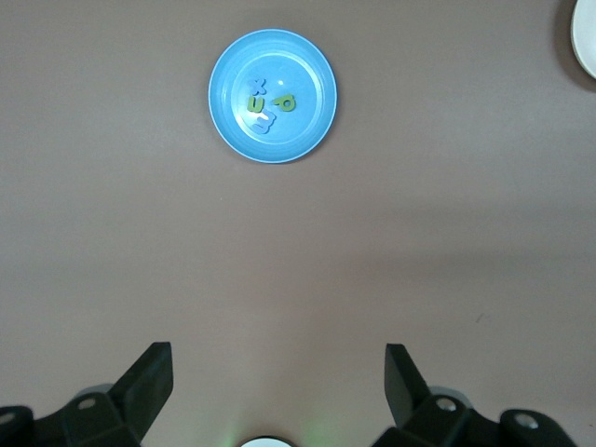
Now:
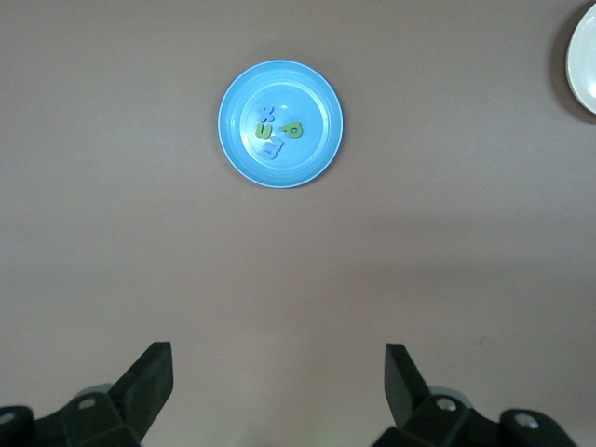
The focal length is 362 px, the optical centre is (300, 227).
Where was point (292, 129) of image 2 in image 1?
[285, 102]
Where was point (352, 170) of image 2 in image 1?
[347, 144]
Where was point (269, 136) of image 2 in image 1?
[261, 110]
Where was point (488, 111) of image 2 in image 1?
[488, 80]
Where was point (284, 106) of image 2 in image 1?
[276, 78]
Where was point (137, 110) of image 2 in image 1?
[125, 84]
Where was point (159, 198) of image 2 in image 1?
[151, 176]
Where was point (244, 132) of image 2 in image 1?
[235, 106]
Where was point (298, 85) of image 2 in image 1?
[290, 55]
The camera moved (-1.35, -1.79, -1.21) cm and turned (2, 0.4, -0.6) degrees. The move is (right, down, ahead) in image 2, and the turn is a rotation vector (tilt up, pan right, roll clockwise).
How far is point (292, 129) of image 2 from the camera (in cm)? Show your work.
In image 1: (285, 102)
Lens distortion: small
With the camera's turn undone = (285, 102) rotated by (-2, -0.4, 0.6) degrees = (284, 116)
Parallax in y = 116 − 129 = -13 px
Pixels from centre = 116 − 227 = -111 px
Depth = (focal length × move down − pixels from centre × move ahead) / parallax = (362 × (-1.79) − (-111) × (-1.21)) / (-13) = (-647.98 − 134.31) / (-13) = -782.29 / (-13) = 60.2 cm
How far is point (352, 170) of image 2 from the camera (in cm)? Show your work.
In image 1: (347, 144)
Lens distortion: small
With the camera's turn undone = (347, 144) rotated by (-2, -0.4, 0.6) degrees = (345, 158)
Parallax in y = 158 − 170 = -12 px
Pixels from centre = 158 − 227 = -69 px
Depth = (focal length × move down − pixels from centre × move ahead) / parallax = (362 × (-1.79) − (-69) × (-1.21)) / (-12) = (-647.98 − 83.49) / (-12) = -731.47 / (-12) = 61.0 cm
